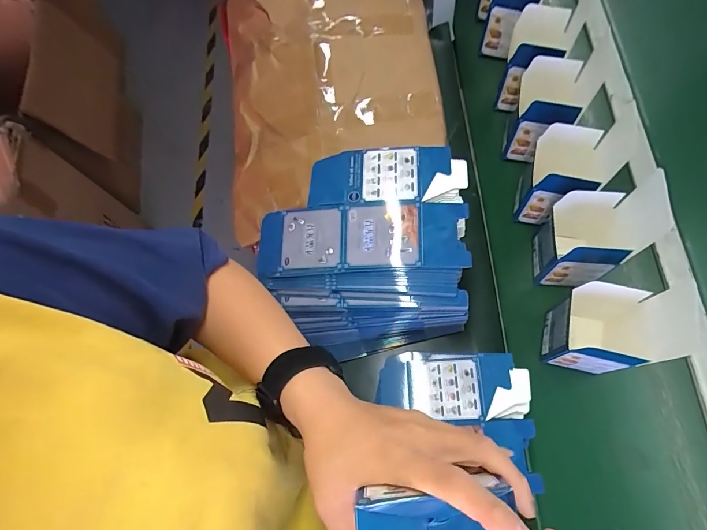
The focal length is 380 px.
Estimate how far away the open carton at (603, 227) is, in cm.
52.7
